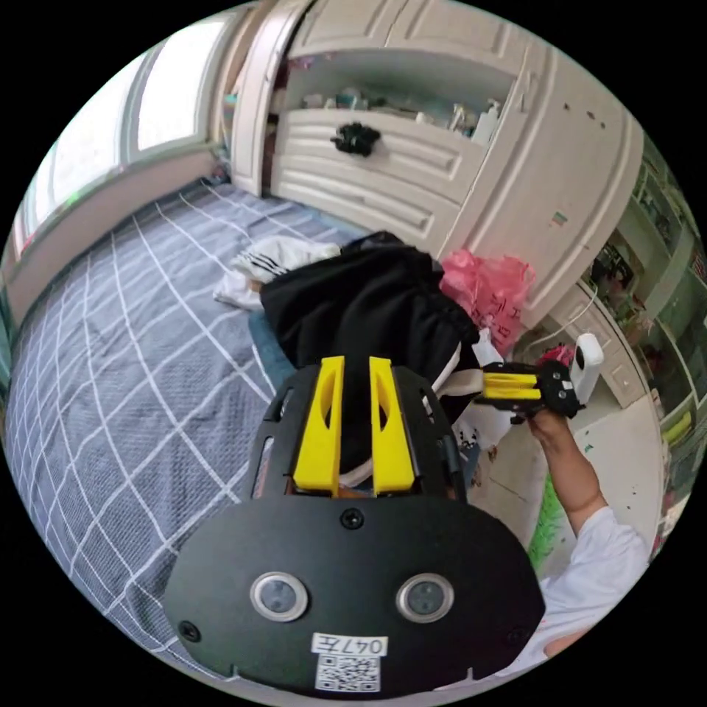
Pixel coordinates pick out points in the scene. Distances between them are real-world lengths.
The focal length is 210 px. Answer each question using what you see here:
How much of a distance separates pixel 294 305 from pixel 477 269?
0.602m

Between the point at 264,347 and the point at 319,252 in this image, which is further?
the point at 319,252

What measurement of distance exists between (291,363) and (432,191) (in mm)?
867

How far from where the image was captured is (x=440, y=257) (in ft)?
2.627

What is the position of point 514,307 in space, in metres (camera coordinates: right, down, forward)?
(0.552, -0.179, 0.581)

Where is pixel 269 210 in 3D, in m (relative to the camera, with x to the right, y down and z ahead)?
(-0.502, -0.861, 0.958)

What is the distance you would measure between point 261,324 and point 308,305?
0.100 m

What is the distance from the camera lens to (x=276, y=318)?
0.306 metres

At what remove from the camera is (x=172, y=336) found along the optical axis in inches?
18.77

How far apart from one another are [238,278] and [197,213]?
908mm

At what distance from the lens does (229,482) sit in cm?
34.7

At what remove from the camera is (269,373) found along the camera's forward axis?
313 mm

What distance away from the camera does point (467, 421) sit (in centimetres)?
46.8

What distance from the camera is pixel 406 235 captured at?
831 millimetres

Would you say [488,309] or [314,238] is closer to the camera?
[488,309]

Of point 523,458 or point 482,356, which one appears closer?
point 482,356

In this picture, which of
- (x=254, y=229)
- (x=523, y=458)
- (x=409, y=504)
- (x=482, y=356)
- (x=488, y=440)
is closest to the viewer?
(x=409, y=504)

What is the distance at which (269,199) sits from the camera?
3.346 ft

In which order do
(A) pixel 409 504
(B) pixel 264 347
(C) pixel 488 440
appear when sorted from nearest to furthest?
(A) pixel 409 504
(B) pixel 264 347
(C) pixel 488 440

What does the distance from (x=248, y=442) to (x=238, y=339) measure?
28.4 cm

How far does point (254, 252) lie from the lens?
0.548 metres

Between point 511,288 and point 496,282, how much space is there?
0.209 feet

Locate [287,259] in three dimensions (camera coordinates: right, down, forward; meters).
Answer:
(-0.212, -0.311, 0.583)
